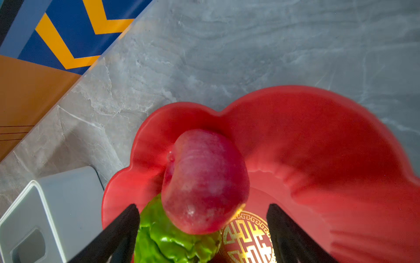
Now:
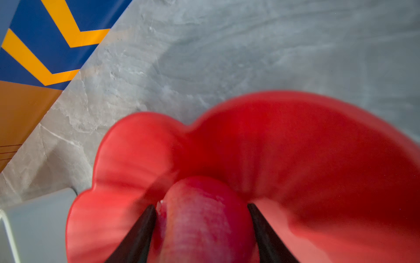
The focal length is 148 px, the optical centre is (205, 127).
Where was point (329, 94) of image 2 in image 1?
[336, 89]
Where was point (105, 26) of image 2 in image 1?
[129, 16]
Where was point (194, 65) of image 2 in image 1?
[220, 59]
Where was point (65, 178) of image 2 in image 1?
[85, 157]
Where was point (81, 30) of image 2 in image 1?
[107, 19]
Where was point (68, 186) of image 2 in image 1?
[87, 164]
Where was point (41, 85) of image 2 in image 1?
[62, 69]
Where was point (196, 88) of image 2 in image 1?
[220, 79]
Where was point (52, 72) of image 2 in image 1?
[74, 56]
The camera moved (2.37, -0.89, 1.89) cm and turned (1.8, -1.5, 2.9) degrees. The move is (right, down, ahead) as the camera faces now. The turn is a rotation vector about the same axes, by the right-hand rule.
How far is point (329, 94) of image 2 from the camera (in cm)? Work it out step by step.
Match in image 1: (336, 89)
Lens distortion: small
With the camera's turn undone = (336, 89) rotated by (-1.8, 1.5, -2.9) degrees = (340, 86)
Disparity in x = 340 − 329 = 11 px
Pixels from centre = 340 − 205 = 135 px
Depth = (focal length × move right − pixels from centre × move ahead) / disparity = (148 × 2.37 − 135 × 1.89) / 11 = (350.76 − 255.15) / 11 = 95.61 / 11 = 8.7 cm
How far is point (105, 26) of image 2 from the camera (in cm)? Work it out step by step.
Match in image 1: (129, 16)
Lens distortion: small, but non-square pixels can throw off triangulation
Depth ≈ 18.5 cm
